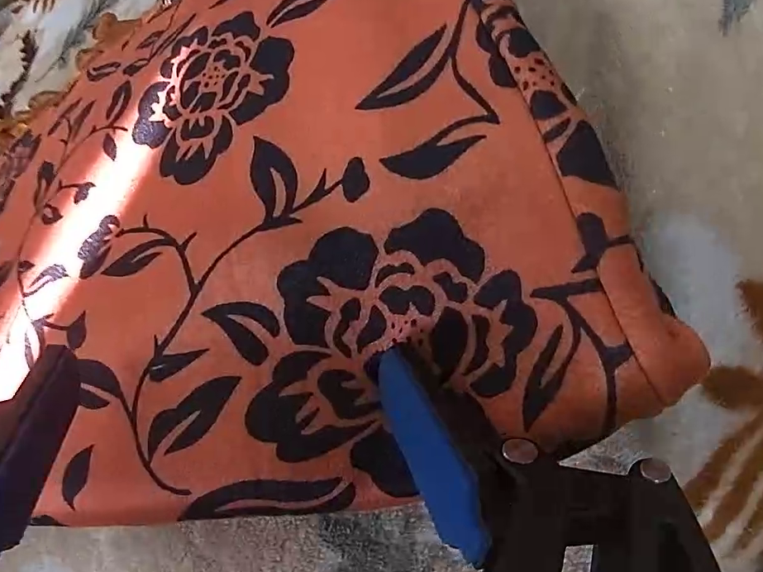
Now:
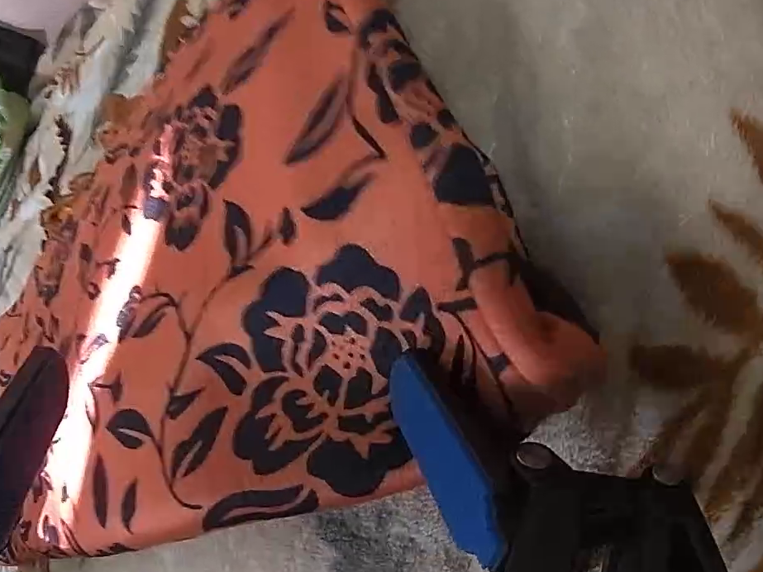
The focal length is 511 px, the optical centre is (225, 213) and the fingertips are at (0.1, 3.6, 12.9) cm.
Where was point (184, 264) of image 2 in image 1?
[190, 202]
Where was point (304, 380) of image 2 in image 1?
[352, 361]
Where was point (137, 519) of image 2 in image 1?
[87, 493]
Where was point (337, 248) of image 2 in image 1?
[418, 212]
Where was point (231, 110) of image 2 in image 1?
[276, 43]
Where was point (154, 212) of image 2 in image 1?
[149, 137]
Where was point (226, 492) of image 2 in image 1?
[232, 478]
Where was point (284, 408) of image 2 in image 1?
[323, 389]
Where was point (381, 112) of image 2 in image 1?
[494, 73]
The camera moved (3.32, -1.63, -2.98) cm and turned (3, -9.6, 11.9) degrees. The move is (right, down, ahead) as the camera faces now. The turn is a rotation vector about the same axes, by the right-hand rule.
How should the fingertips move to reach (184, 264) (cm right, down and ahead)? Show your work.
Same point in image 1: (190, 202)
Lens distortion: small
Corrected for the turn = (190, 202) rotated by (-3, 9.6, -11.9) degrees = (277, 227)
Shift in x = 277 - 184 = 93 px
Pixels from centre = 277 - 225 = 52 px
Depth = (focal length * move right - pixels from centre * move ahead) / shift = (511 * 3.32 - 52 * (-2.98)) / 93 = (1696.52 - (-154.96)) / 93 = 1851.48 / 93 = 19.9 cm
Right of the camera = (x - centre x) * depth / focal length = (184 - 225) * 19.9 / 511 = -1.6 cm
Down from the camera = (y - centre y) * depth / focal length = (264 - 213) * 19.9 / 511 = 2.0 cm
From the fingertips = (right, down, depth) - fingertips = (-1.6, 2.0, 19.9) - (0.1, 3.6, 12.9) = (-1.7, -1.6, 7.0) cm
Is that point where the fingertips would close? no
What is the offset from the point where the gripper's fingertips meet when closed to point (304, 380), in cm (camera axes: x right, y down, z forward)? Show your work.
Same point in image 1: (352, 361)
Lens distortion: small
Corrected for the turn = (352, 361) rotated by (-3, 9.6, -11.9) degrees = (484, 360)
Shift in x = 484 - 304 = 180 px
Pixels from centre = 484 - 225 = 259 px
Depth = (focal length * move right - pixels from centre * move ahead) / shift = (511 * 3.32 - 259 * (-2.98)) / 180 = (1696.52 - (-771.82)) / 180 = 2468.34 / 180 = 13.7 cm
Right of the camera ≈ 2.2 cm
Down from the camera ≈ 4.7 cm
From the fingertips = (right, down, depth) - fingertips = (2.2, 4.7, 13.7) - (0.1, 3.6, 12.9) = (2.1, 1.1, 0.8) cm
Is that point where the fingertips would close? maybe
